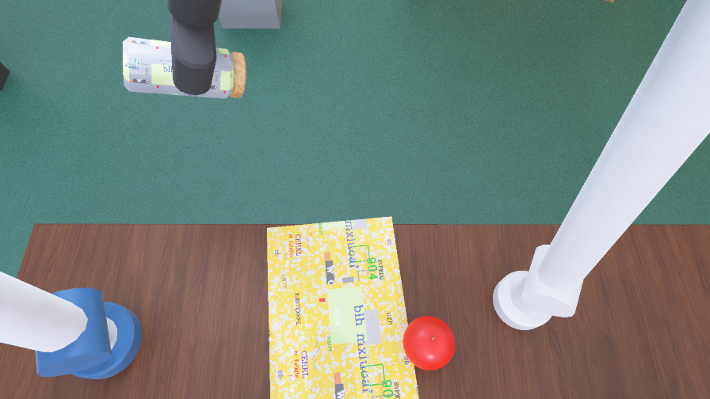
What's the distance to the jar located at x=157, y=74 from the camera position? -> From the viewpoint of this photo, the jar located at x=157, y=74 is 51.0 cm away.
Judging by depth only, is pixel x=364, y=311 nearer to the viewer than pixel x=629, y=85? -> yep
If you measured straight from pixel x=629, y=85 to the jar located at x=157, y=74 with a ruler, what would you get? -> The estimated distance from the jar located at x=157, y=74 to pixel x=629, y=85 is 186.5 cm.
